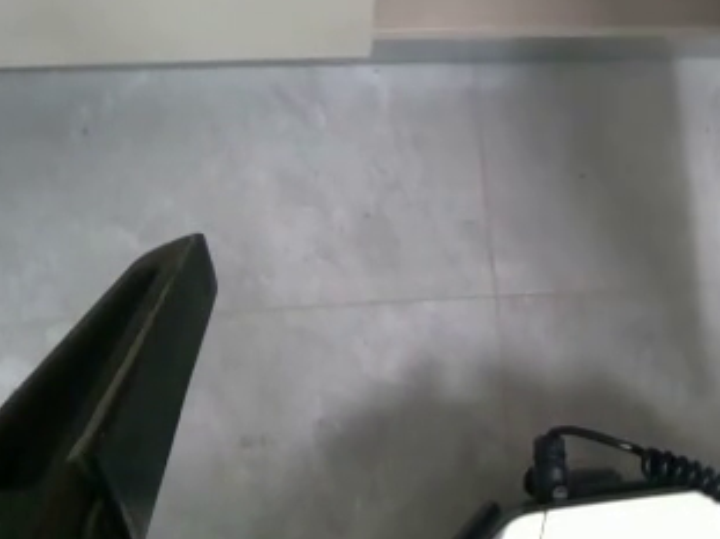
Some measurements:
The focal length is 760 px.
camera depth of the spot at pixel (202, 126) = 78.4 cm
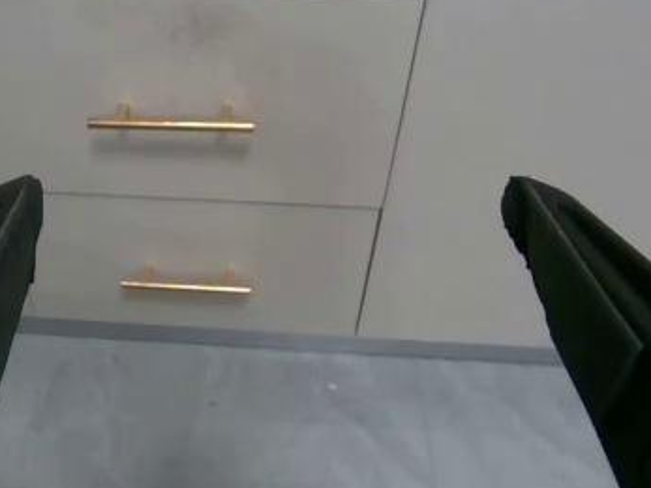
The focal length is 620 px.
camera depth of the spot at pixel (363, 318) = 81.3 cm
